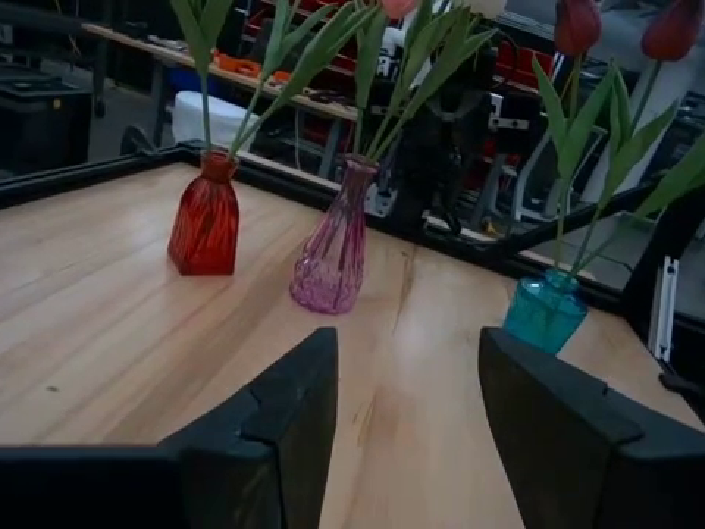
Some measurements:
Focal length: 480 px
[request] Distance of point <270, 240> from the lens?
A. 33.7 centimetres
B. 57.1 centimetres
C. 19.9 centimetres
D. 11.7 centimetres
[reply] B
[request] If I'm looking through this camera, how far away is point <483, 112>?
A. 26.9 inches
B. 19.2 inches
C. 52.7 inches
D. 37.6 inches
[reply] B
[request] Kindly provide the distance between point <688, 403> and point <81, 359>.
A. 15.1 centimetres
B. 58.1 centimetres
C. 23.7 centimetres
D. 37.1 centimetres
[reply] B
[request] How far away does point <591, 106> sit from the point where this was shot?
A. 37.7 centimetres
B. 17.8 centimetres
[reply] A
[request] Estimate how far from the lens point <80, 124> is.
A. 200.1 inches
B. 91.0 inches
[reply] B
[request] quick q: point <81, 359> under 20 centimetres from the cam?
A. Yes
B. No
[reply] B
